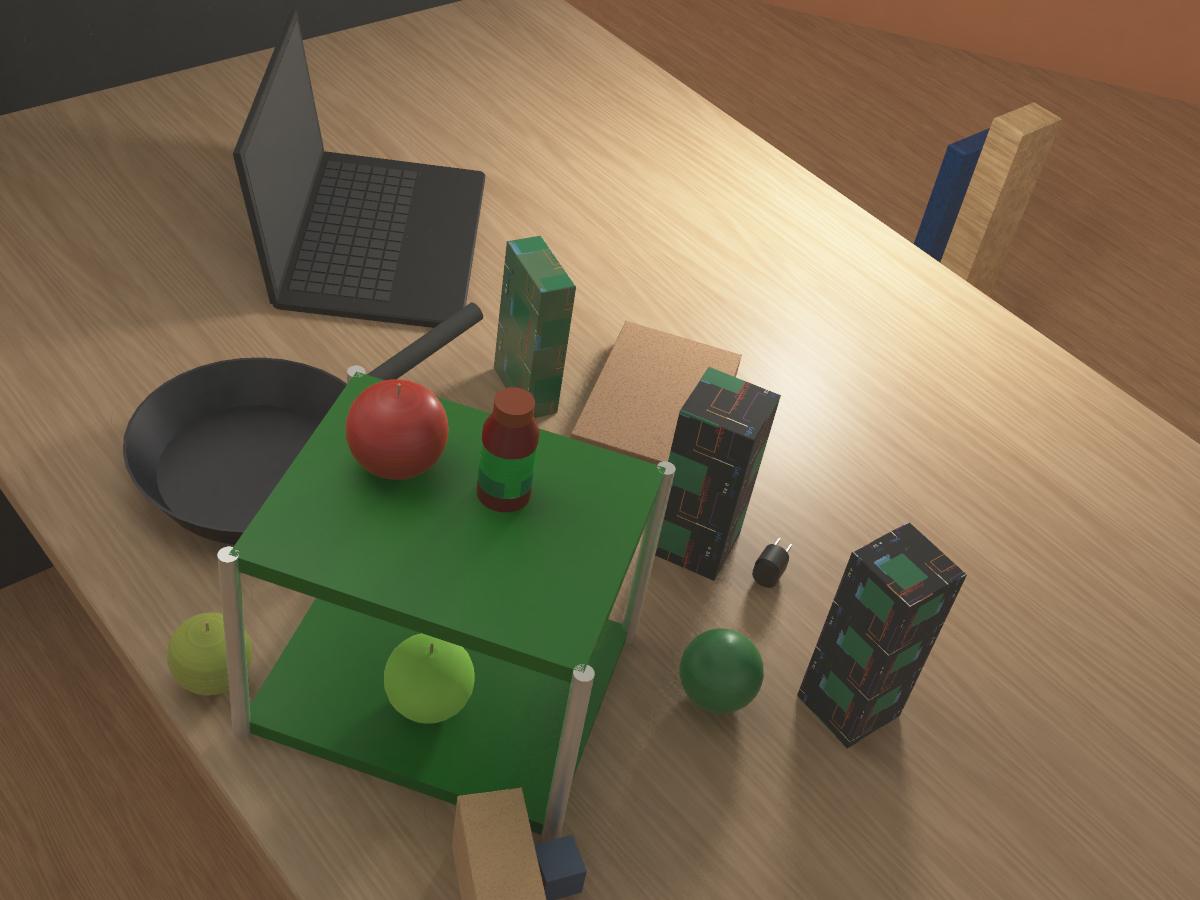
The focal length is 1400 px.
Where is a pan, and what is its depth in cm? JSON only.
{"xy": [242, 431], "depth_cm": 140.6}
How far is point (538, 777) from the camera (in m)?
1.150
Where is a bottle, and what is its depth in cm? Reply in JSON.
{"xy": [508, 452], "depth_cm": 103.2}
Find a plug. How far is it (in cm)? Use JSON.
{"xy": [771, 565], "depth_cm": 132.8}
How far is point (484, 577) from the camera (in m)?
1.028
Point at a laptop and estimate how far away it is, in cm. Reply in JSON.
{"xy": [349, 212], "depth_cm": 167.9}
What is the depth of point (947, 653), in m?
1.324
